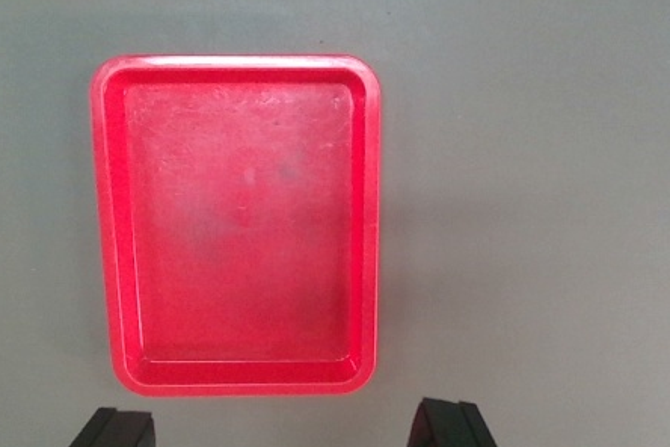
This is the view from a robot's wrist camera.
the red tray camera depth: 58.5 cm.
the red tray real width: 26.6 cm.
